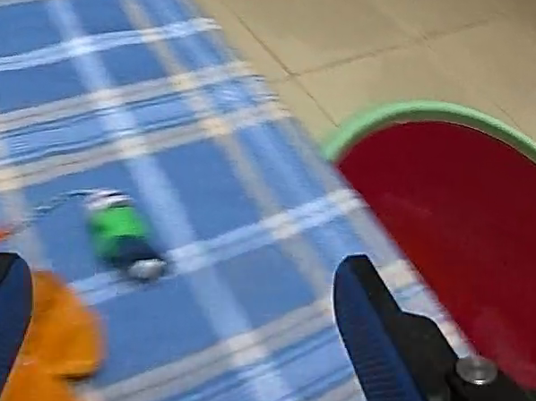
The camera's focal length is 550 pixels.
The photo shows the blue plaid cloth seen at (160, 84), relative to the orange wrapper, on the right.
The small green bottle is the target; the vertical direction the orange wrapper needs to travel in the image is up.
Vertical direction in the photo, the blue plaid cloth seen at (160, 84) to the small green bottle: down.
